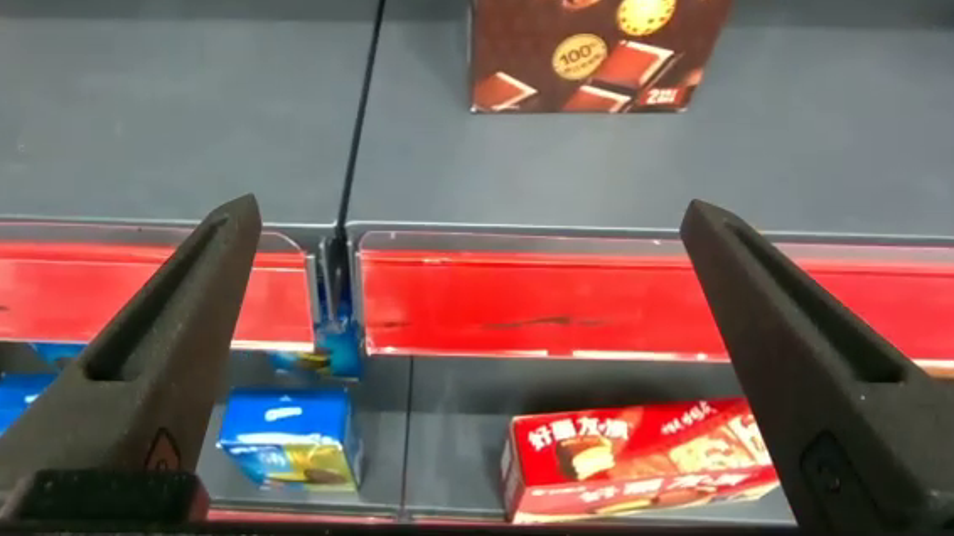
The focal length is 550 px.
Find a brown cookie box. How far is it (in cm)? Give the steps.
Position in the image: (634, 73)
Opposite edges: (472, 21), (725, 21)
Apparent size = 725 - 472 = 253 px
True size ≈ 9.0 cm
Distance = focal length × true size / apparent size = 550 × 9.0 / 253 = 19.6 cm
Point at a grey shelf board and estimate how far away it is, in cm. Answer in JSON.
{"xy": [821, 140], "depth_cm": 21.5}
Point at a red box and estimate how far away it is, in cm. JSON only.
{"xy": [597, 462], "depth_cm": 42.1}
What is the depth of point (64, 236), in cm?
19.6
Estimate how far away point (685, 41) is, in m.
0.201
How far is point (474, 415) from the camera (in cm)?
53.1
